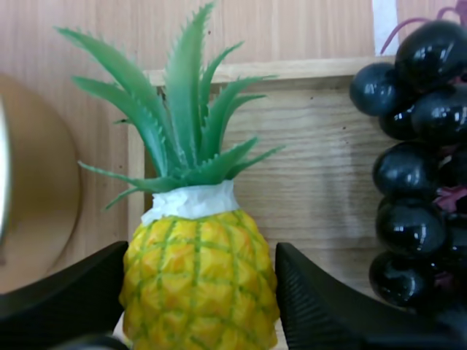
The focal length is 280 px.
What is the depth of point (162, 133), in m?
0.100
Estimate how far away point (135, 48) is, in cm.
16.3
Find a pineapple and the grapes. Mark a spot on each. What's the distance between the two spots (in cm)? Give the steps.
Pineapple: pixel (198, 292), depth: about 8.2 cm
Grapes: pixel (416, 183), depth: about 9.9 cm
Offset in the image plane: about 8.1 cm
Depth offset = 9.9 - 8.2 = 1.7 cm
Distance = sqrt(offset in the image plane^2 + depth offset^2) = sqrt(8.1^2 + 1.7^2) = 8.3 cm
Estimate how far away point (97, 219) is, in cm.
16.1
